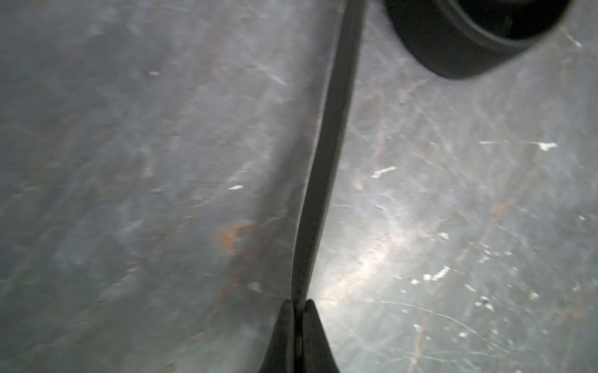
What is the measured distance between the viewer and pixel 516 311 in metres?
0.148

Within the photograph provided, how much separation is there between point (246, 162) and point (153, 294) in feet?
0.267

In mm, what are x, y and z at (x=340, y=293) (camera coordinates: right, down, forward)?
(26, 59, 126)

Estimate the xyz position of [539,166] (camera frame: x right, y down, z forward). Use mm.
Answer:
(181, -16, 156)

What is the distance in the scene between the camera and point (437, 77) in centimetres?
14.3

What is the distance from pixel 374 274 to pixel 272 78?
12.8 centimetres

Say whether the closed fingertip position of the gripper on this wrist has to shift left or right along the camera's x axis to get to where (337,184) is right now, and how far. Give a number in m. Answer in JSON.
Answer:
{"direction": "right", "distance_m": 0.025}

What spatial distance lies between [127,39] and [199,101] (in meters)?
0.047

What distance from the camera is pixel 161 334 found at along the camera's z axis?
109 millimetres

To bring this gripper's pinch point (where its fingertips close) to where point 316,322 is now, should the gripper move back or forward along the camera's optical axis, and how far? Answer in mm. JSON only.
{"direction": "back", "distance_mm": 19}

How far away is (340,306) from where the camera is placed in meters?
0.126

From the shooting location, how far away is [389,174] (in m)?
0.134

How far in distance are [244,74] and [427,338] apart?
0.192 meters

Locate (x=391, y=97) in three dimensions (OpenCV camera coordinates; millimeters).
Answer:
(62, -56, 137)

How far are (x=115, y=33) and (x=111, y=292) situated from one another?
0.127 meters

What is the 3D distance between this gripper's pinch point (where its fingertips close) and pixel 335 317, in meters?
0.044

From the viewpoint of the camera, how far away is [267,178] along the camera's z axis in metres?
0.121

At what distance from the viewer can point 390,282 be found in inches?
5.20

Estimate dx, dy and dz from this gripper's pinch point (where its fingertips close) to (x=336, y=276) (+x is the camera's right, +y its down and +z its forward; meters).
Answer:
(0.023, -0.001, 0.031)

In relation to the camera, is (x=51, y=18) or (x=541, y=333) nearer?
(x=51, y=18)

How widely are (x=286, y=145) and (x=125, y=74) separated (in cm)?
9.2

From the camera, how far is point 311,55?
12.8 centimetres

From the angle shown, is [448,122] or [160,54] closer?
[160,54]

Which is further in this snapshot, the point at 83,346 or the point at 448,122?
the point at 448,122

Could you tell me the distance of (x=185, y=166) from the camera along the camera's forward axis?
114mm
